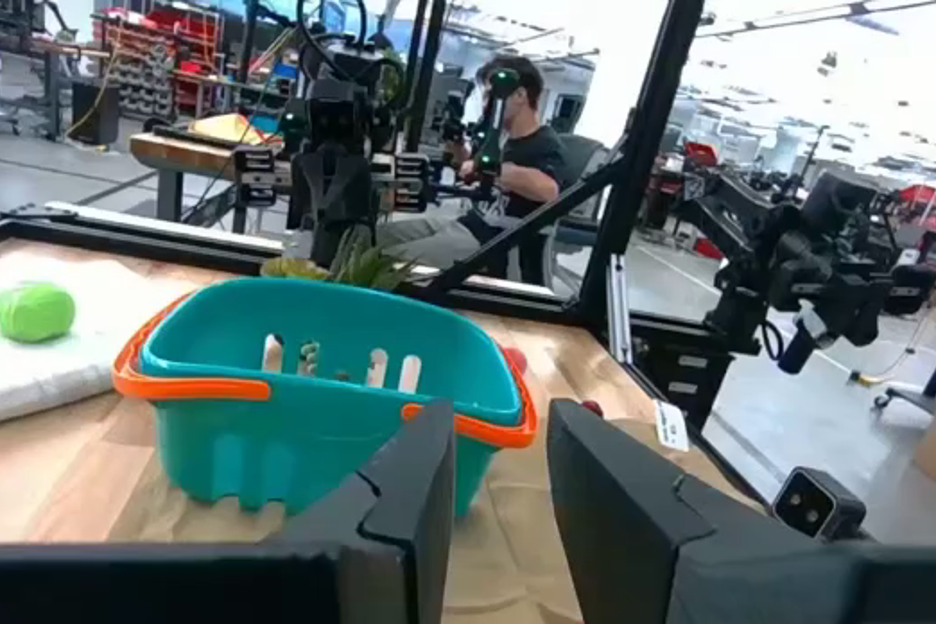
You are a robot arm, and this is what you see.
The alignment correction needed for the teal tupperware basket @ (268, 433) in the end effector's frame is 10.9 cm left and 9.9 cm down.
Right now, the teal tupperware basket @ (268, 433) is 22.4 cm from the gripper tips.
